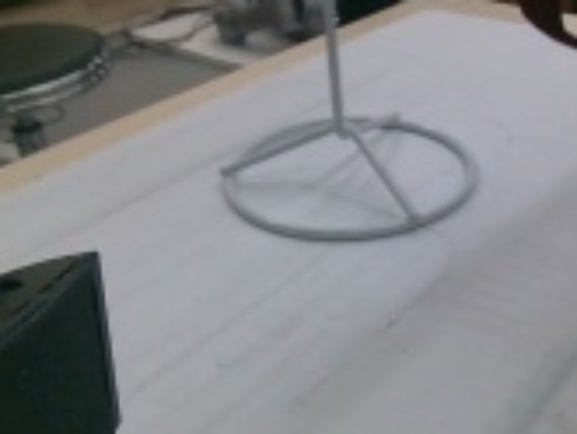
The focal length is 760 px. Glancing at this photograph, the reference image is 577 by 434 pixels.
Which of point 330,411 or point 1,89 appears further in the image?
point 1,89

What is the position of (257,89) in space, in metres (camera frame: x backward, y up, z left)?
(-0.544, 0.089, 0.020)

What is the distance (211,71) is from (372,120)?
2028 millimetres

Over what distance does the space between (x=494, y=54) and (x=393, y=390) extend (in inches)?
14.55

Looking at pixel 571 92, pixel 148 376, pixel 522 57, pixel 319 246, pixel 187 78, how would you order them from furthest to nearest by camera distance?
pixel 187 78, pixel 522 57, pixel 571 92, pixel 319 246, pixel 148 376

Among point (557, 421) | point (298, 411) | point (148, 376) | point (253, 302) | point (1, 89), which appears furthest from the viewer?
point (1, 89)

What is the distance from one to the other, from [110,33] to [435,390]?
274.8 cm

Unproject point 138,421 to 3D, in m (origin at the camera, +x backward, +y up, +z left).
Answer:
(-0.276, -0.072, 0.052)

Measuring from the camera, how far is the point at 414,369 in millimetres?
282

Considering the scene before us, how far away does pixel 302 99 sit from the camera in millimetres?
521

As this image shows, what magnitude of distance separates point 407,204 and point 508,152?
96 millimetres

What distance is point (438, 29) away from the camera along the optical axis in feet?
2.056

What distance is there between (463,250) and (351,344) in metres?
0.083

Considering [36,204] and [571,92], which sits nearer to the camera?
[36,204]

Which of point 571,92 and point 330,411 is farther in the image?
point 571,92

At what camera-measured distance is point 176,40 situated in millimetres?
2684

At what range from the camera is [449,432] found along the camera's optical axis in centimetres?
25.2

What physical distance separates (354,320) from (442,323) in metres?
0.036

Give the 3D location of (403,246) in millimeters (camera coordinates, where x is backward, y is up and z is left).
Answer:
(-355, -14, -55)

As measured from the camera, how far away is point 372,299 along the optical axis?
32.2cm

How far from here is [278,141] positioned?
460 millimetres

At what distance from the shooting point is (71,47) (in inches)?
50.28

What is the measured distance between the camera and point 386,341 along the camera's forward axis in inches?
11.74
